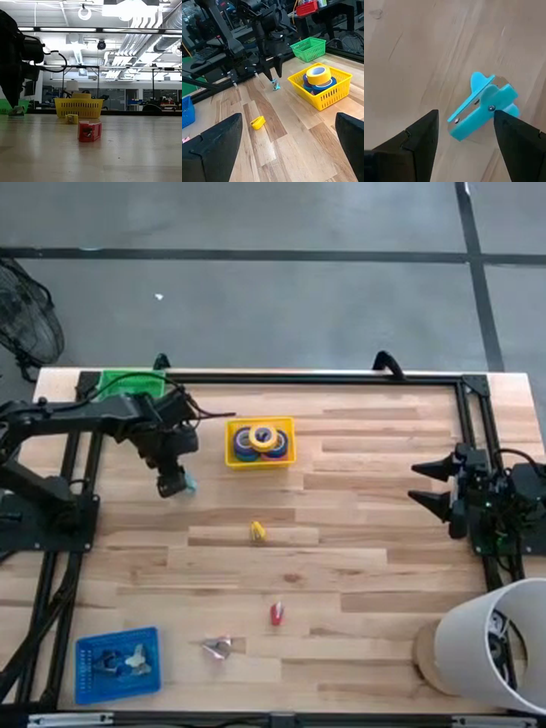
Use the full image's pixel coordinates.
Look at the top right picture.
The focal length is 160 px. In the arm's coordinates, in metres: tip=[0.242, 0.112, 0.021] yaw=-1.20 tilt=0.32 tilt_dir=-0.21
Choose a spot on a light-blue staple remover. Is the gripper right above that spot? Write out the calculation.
Light-blue staple remover: at (483, 105)
Where the gripper would land: (468, 120)
Error right in the image ≈ 0.010 m
Error up in the image ≈ 0.010 m
Image right, in the arm's axes = (cos(yaw), sin(yaw)) = (cos(-1.20), sin(-1.20)) = (0.362, -0.932)
Image up, in the arm's axes = (-sin(yaw), cos(yaw)) = (0.932, 0.362)
Move = error right · image right + error up · image up = 0.010 · (0.362, -0.932) + 0.010 · (0.932, 0.362) = (0.013, -0.006) m
New position = tip + move = (0.242, 0.112) + (0.013, -0.006) = (0.255, 0.106) m
Length of the move = √(0.013² + (-0.006)²) = 0.014 m
Lined up (within 0.02 m)? 0.014 < 0.02, so yes
